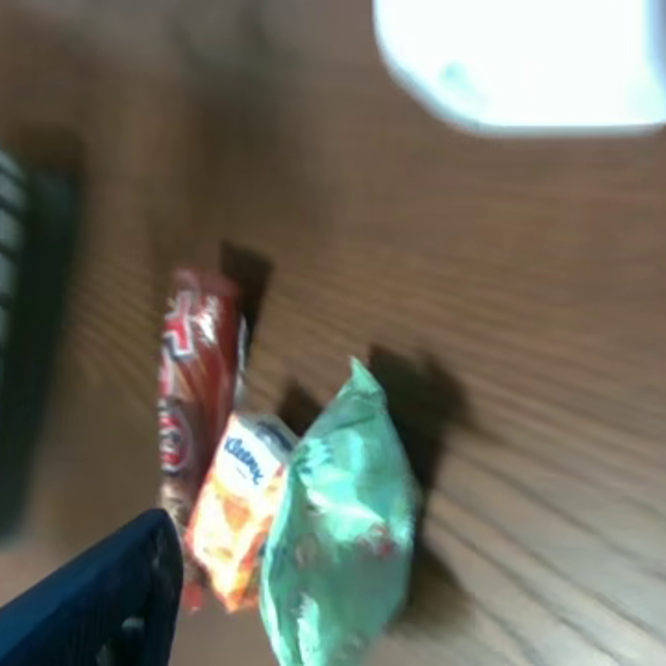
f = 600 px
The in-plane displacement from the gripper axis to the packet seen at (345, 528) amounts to 1 in left and 3 in down.
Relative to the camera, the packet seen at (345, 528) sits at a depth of 9 in.
